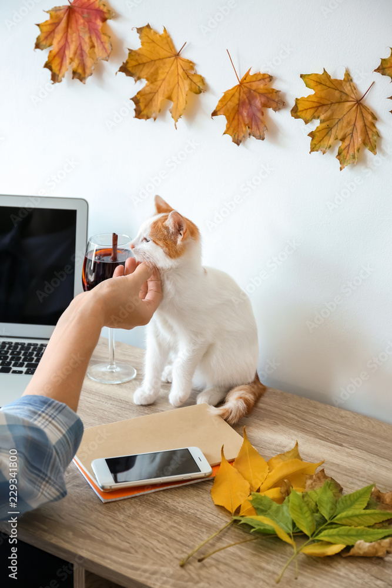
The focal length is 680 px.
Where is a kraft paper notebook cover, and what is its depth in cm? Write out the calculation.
Pixel: (157, 440)
Edges: (73, 459), (232, 428)
Size in the image = sqrt((232 - 73)^2 + (459 - 428)^2) = 162 px
Physical size ≈ 19.5 cm
Depth = focal length * physical size / size in the image = 680 * 19.5 / 162 = 81.9 cm
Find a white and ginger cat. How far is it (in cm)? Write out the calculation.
Pixel: (196, 323)
Edges: (157, 196), (228, 421)
Size in the image = sqrt((228 - 157)^2 + (421 - 196)^2) = 236 px
Physical size ≈ 32.4 cm
Depth = focal length * physical size / size in the image = 680 * 32.4 / 236 = 93.4 cm
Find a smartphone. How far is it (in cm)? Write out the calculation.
Pixel: (151, 468)
Edges: (94, 474), (207, 462)
Size in the image = sqrt((207 - 94)^2 + (474 - 462)^2) = 114 px
Physical size ≈ 12.6 cm
Depth = focal length * physical size / size in the image = 680 * 12.6 / 114 = 75.2 cm
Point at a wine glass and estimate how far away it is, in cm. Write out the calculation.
Pixel: (96, 274)
Edges: (104, 233), (110, 383)
Size in the image = sqrt((110 - 104)^2 + (383 - 233)^2) = 150 px
Physical size ≈ 21.1 cm
Depth = focal length * physical size / size in the image = 680 * 21.1 / 150 = 95.7 cm
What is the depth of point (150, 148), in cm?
107.8
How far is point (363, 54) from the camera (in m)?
0.866
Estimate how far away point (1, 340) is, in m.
1.056
